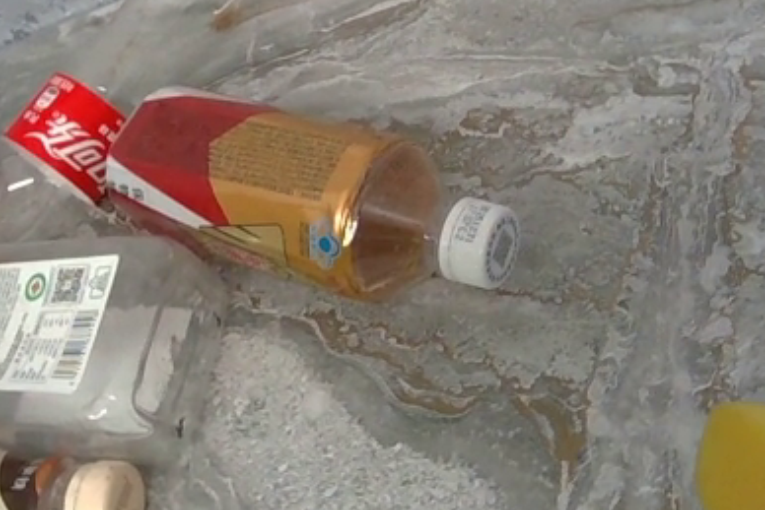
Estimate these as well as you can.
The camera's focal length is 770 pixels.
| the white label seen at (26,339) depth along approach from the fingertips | 0.193 m |
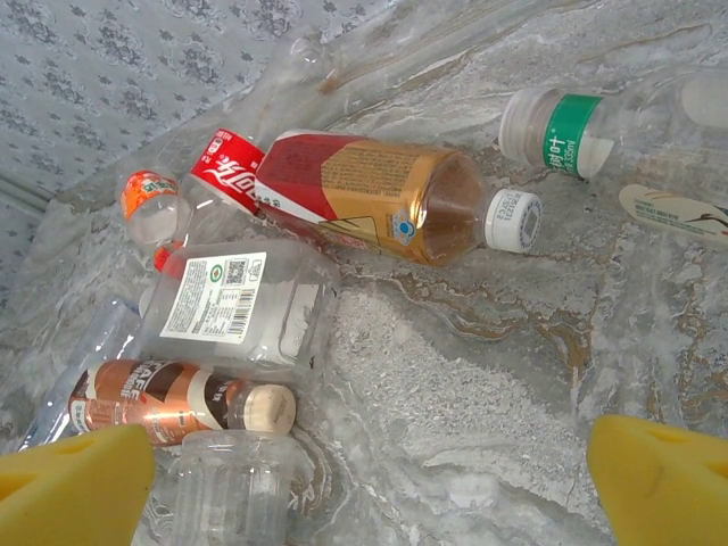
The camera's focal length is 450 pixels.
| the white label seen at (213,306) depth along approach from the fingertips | 0.186 m |
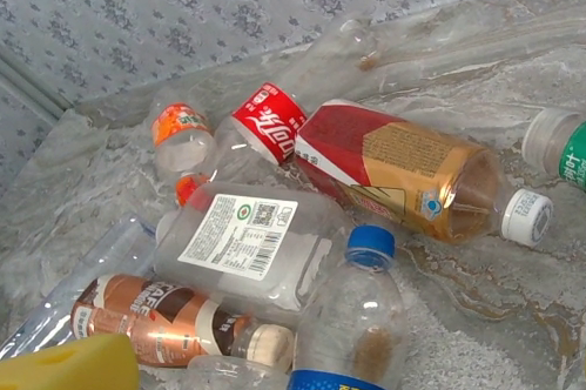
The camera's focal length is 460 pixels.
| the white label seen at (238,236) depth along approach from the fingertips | 0.209 m |
